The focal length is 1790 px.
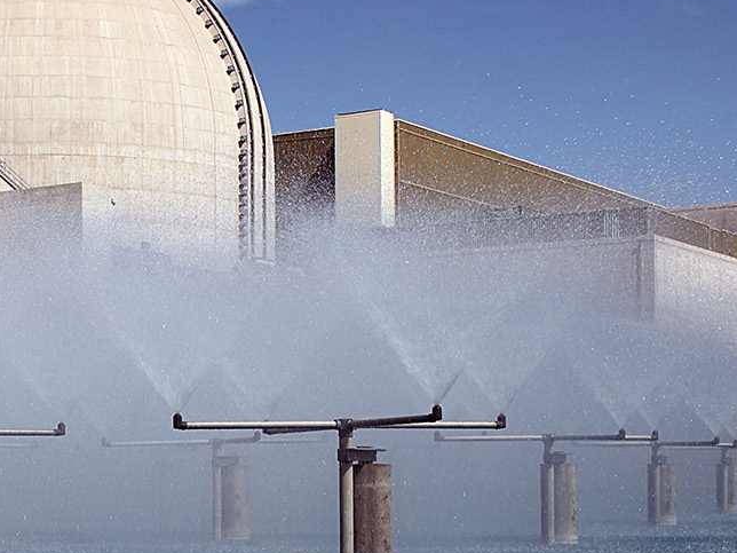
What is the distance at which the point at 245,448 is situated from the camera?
6243 cm

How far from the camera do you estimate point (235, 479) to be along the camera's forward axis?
49912mm

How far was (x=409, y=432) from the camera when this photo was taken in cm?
5904

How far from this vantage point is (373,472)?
1223 inches

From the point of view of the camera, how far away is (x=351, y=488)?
3114 cm

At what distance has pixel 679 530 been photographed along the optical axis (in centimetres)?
5311

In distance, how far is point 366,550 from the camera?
30.5 m
